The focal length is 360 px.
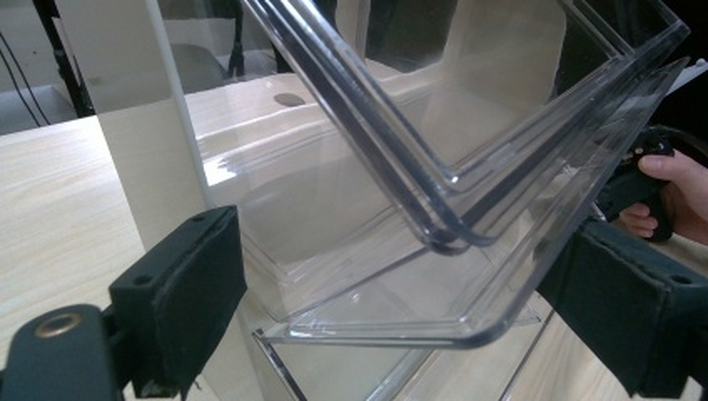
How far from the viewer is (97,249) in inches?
11.19

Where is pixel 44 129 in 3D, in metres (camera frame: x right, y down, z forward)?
(-0.338, -0.078, 0.391)

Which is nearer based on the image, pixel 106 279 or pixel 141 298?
pixel 141 298

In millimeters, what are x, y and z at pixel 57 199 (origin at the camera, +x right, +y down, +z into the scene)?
(-262, -1, 317)

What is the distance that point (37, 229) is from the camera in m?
0.29

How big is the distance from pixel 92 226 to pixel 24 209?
6.2 cm

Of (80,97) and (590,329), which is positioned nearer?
(590,329)

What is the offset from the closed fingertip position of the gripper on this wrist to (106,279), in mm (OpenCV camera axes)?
(-193, 51, 152)

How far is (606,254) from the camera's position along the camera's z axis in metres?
0.07

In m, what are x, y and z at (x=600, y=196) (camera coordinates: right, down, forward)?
(0.234, -0.004, 0.343)

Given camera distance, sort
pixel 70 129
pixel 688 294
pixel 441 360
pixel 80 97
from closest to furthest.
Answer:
pixel 688 294 < pixel 441 360 < pixel 70 129 < pixel 80 97

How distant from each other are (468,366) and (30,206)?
37.8 centimetres

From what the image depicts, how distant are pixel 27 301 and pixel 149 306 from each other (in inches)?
10.57

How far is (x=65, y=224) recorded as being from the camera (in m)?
0.30

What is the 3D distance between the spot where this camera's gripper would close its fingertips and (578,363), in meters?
0.25

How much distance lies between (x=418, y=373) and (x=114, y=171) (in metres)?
0.34

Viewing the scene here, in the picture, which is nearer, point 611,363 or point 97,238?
point 611,363

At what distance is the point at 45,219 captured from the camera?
0.30m

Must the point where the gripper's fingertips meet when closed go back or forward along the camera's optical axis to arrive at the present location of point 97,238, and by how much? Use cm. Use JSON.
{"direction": "forward", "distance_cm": 17.9}

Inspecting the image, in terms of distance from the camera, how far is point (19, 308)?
0.24m

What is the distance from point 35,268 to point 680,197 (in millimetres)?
566

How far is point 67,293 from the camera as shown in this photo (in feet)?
0.83

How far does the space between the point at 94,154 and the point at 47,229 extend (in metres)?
0.11

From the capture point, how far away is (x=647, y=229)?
37.1 cm

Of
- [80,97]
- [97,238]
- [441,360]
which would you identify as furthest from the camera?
[80,97]

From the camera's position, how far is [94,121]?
1.366 feet

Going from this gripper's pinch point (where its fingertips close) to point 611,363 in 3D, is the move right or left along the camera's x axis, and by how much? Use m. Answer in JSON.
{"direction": "right", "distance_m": 0.042}
